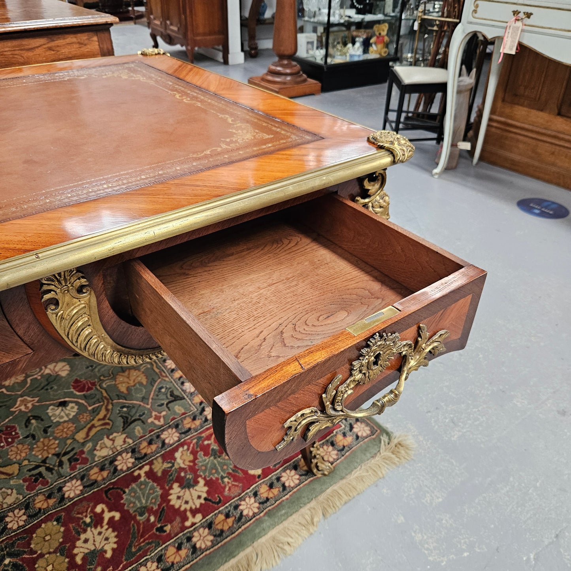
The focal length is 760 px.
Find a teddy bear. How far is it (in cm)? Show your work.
Pixel: (379, 40)
Endpoints: (378, 55), (382, 23)
Apparent size = sqrt((382 - 378)^2 + (55 - 23)^2) = 32 px
True size ≈ 14.3 cm
Depth = focal length * true size / apparent size = 760 * 14.3 / 32 = 339.6 cm
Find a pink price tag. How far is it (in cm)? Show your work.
Pixel: (511, 36)
Endpoints: (498, 63), (518, 16)
Apparent size = sqrt((518 - 498)^2 + (63 - 16)^2) = 51 px
True size ≈ 12.4 cm
Depth = focal length * true size / apparent size = 760 * 12.4 / 51 = 184.8 cm
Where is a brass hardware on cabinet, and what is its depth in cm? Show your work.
Pixel: (365, 375)
Endpoints: (276, 447), (445, 329)
Apparent size = sqrt((445 - 276)^2 + (447 - 329)^2) = 206 px
True size ≈ 24.2 cm
Depth = focal length * true size / apparent size = 760 * 24.2 / 206 = 89.3 cm
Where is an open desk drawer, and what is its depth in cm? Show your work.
Pixel: (294, 314)
Endpoints: (163, 346), (483, 272)
Apparent size = sqrt((483 - 163)^2 + (346 - 272)^2) = 328 px
True size ≈ 43.3 cm
Depth = focal length * true size / apparent size = 760 * 43.3 / 328 = 100.3 cm
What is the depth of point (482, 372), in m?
1.410
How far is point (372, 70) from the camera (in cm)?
344.0
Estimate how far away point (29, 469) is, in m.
1.210
